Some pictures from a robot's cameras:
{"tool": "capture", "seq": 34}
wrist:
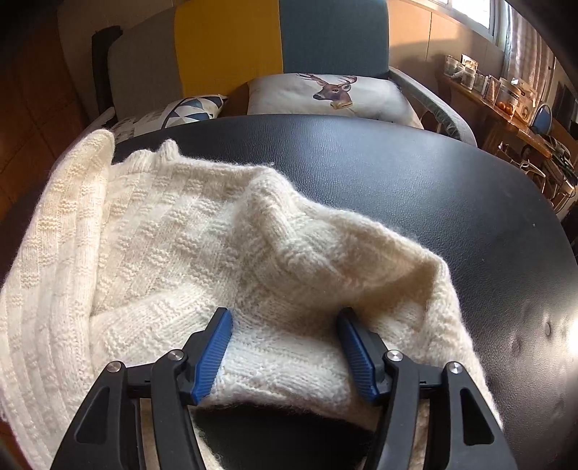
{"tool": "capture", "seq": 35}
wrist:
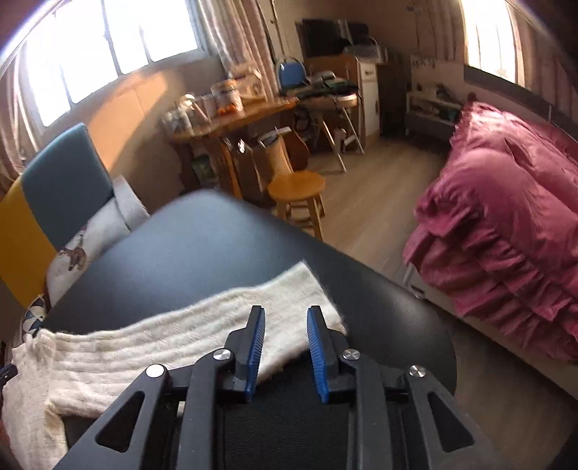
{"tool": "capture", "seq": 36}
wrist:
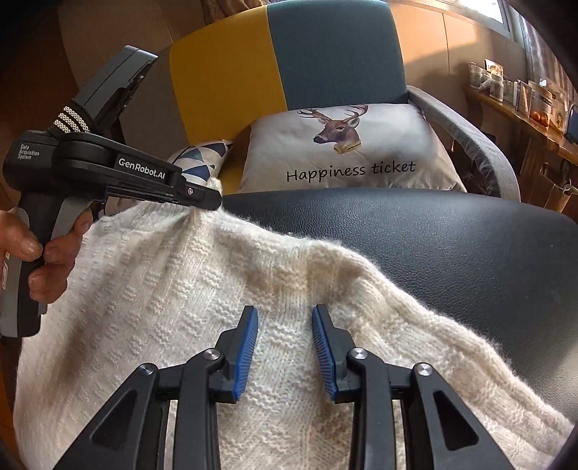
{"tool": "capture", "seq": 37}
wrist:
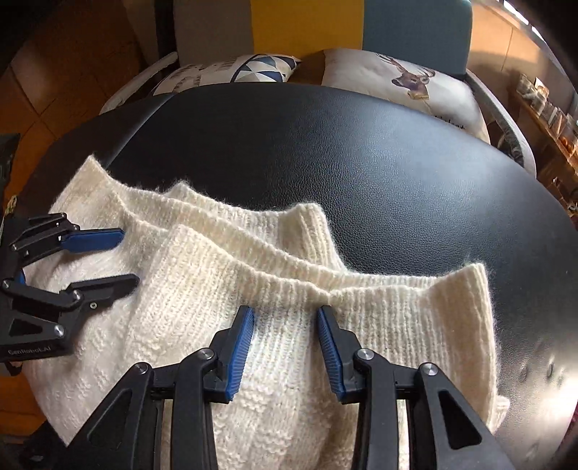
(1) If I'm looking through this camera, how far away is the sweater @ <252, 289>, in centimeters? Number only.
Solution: 12
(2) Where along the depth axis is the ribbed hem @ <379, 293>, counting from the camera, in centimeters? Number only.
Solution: 11
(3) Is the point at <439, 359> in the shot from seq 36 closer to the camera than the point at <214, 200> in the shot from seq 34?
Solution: Yes
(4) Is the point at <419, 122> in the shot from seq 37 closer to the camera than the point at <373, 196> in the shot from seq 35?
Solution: Yes
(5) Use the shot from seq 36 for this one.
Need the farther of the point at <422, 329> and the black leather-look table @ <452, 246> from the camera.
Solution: black leather-look table @ <452, 246>
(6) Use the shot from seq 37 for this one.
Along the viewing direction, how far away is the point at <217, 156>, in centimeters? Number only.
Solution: 20
